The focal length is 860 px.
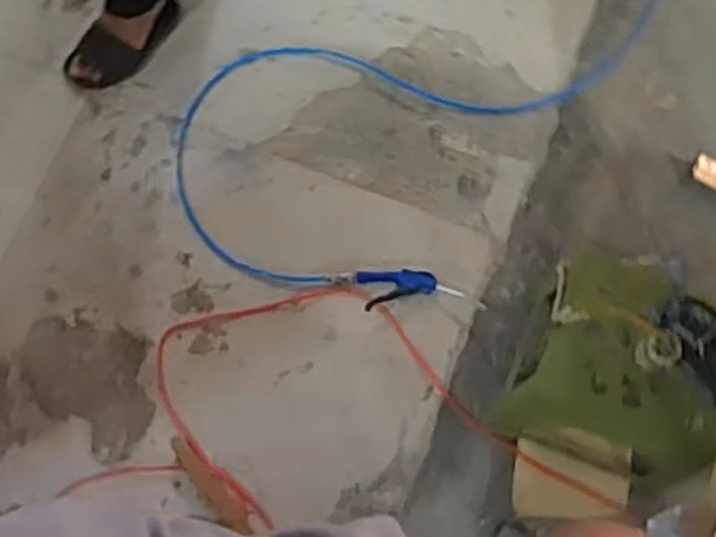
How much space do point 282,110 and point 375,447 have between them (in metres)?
0.64

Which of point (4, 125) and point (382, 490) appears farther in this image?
point (4, 125)

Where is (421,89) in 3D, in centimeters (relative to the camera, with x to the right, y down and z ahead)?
(11.9, -33.4, 160.7)

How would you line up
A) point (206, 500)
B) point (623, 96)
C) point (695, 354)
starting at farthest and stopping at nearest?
point (623, 96)
point (206, 500)
point (695, 354)

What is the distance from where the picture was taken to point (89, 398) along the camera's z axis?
146.4cm

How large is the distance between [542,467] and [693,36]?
875mm

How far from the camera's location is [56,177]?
156.0cm

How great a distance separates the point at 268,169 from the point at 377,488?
23.61 inches

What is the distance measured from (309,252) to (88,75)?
0.51 metres

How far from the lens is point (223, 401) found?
4.755 ft

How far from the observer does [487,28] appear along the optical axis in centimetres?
163.7

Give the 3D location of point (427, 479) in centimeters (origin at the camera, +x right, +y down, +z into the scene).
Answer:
(11.7, 35.3, 142.3)

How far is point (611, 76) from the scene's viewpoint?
1.54m

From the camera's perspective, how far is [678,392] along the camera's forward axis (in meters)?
1.21

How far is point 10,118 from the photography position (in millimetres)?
1586

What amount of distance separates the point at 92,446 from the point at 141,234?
0.37 metres

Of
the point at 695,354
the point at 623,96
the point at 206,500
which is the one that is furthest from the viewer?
the point at 623,96

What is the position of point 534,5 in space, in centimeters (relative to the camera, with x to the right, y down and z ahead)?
(34.1, -50.6, 164.8)

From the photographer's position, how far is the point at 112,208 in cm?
154.3

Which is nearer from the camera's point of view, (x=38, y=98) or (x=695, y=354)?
(x=695, y=354)

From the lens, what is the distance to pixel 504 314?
1473 millimetres

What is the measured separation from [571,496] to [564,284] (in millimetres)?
374

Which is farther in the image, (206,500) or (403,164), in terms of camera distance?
(403,164)
